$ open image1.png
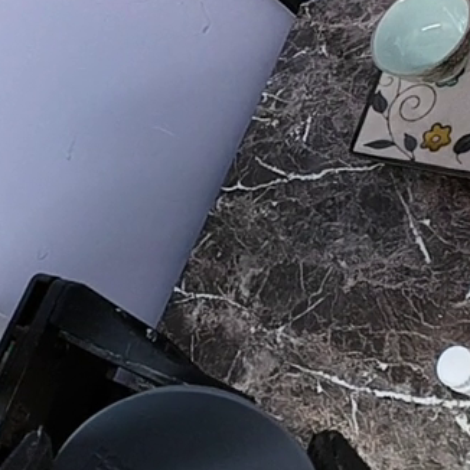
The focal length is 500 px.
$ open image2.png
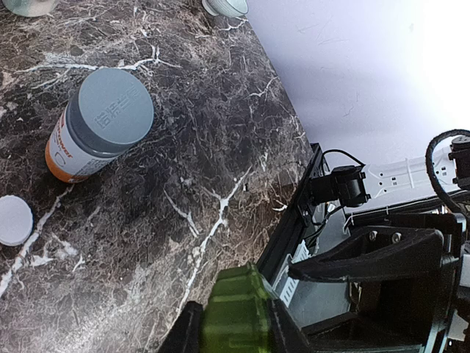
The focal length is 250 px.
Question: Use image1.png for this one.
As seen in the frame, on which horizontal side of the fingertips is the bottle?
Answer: right

